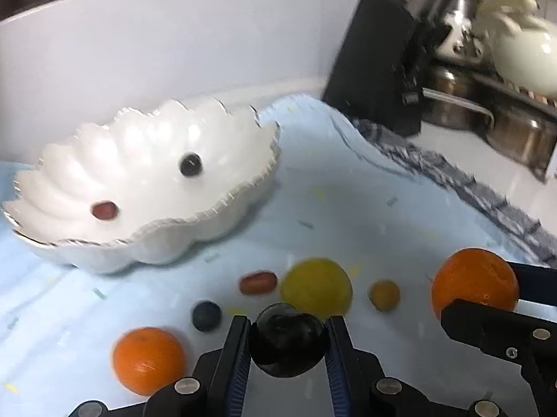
1. If I push the cloth at 51,322 from its right side, will it move away from the centre or toward the centre of the photo?
Away from the centre.
2. The cloth at 51,322 lands on which side, right or left, if the image is flipped top-to-bottom?
Left.
